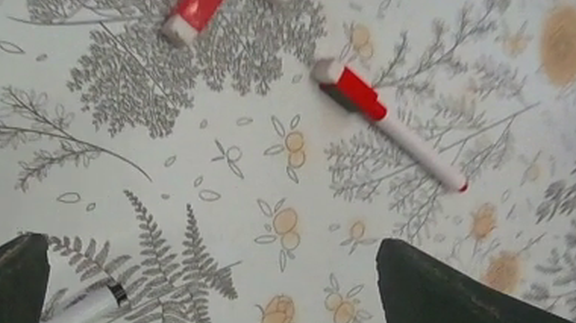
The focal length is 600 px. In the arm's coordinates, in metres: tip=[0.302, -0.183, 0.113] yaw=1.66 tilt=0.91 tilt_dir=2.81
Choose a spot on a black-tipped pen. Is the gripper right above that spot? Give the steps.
Black-tipped pen: pixel (81, 316)
Where the gripper would land: (101, 207)
Gap right in the image ≈ -0.011 m
Gap up in the image ≈ -0.040 m
Image right, in the arm's axes = (cos(yaw), sin(yaw)) = (cos(1.66), sin(1.66)) = (-0.089, 0.996)
Image up, in the arm's axes = (-sin(yaw), cos(yaw)) = (-0.996, -0.089)
Move = gap right * image right + gap up * image up = -0.011 * (-0.089, 0.996) + (-0.040) * (-0.996, -0.089) = (0.041, -0.007) m
Goal = tip + move = (0.302, -0.183) + (0.041, -0.007) = (0.343, -0.190) m
Length of the move = sqrt(0.041^2 + (-0.007)^2) = 0.042 m
Lined up (within 0.02 m)? 0.042 >= 0.02, so no
